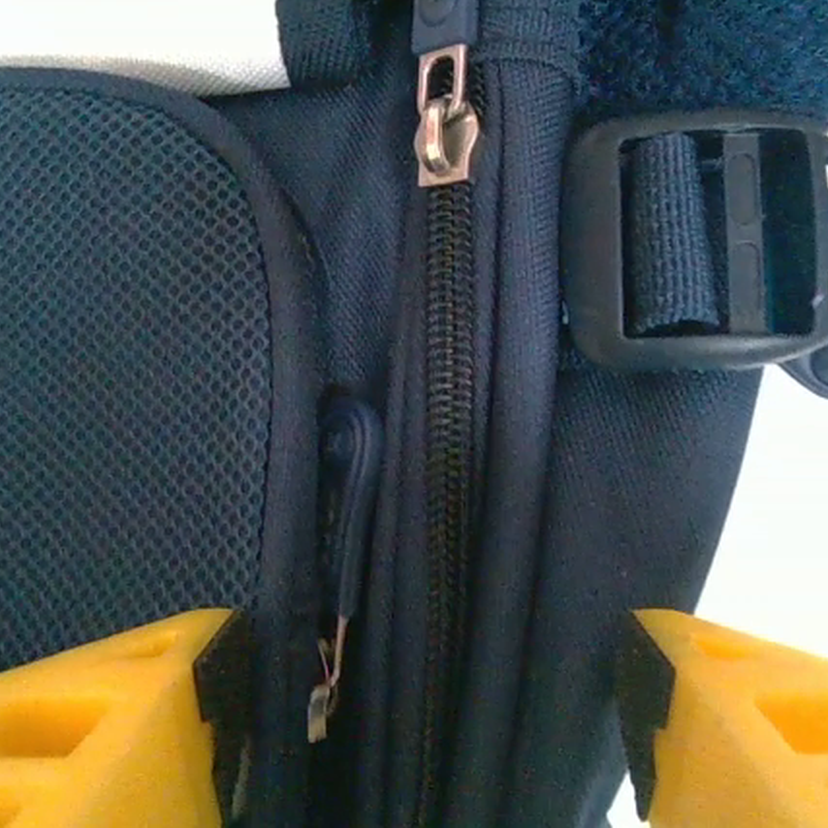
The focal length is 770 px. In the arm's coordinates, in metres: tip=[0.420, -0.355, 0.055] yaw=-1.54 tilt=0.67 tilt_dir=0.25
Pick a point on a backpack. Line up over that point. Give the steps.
Backpack: pixel (342, 299)
Going straight down, the gripper lands at: (440, 640)
Error right in the image ≈ -0.015 m
Error up in the image ≈ 0.046 m
Image right, in the arm's axes = (cos(yaw), sin(yaw)) = (cos(-1.54), sin(-1.54)) = (0.031, -1.000)
Image up, in the arm's axes = (-sin(yaw), cos(yaw)) = (1.000, 0.031)
Move = error right × image right + error up × image up = -0.015 × (0.031, -1.000) + 0.046 × (1.000, 0.031) = (0.046, 0.016) m
Target = tip + move = (0.420, -0.355) + (0.046, 0.016) = (0.466, -0.339) m
Distance to move = √(0.046² + 0.016²) = 0.049 m
Lined up already (within 0.02 m)? 0.049 ≥ 0.02, so no
